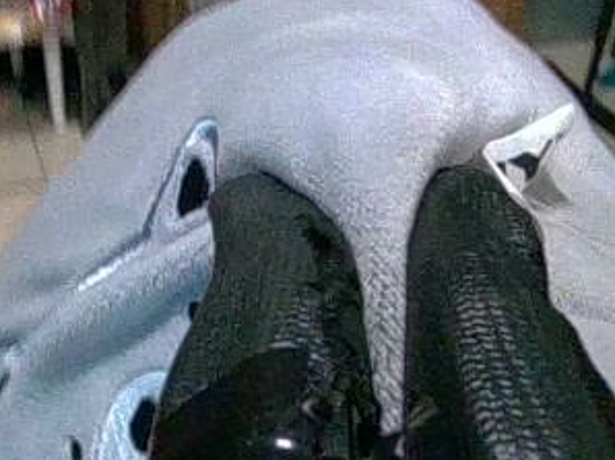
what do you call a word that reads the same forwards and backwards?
It's called a palindrome.

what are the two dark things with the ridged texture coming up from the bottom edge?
They look like the fingers of the gripper the camera is mounted on.

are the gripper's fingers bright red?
No, the gripper's fingers are black.

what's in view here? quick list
Two black textured gripper fingers, a big pale grey surface with dark openings, a white-edged pointed piece, and a blurry background.

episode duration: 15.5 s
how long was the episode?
The episode lasted 15.5 s.

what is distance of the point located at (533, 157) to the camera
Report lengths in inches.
4.6

